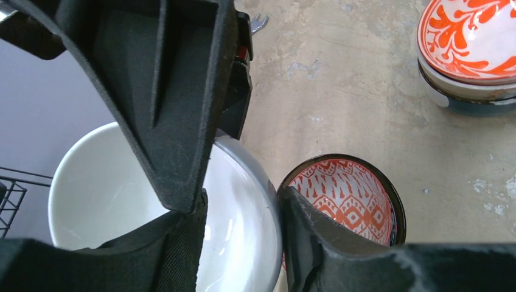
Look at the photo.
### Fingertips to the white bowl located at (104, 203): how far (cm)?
About 8.5 cm

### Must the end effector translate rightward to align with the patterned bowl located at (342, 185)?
Yep

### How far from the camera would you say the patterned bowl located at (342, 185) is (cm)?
About 27.2 cm

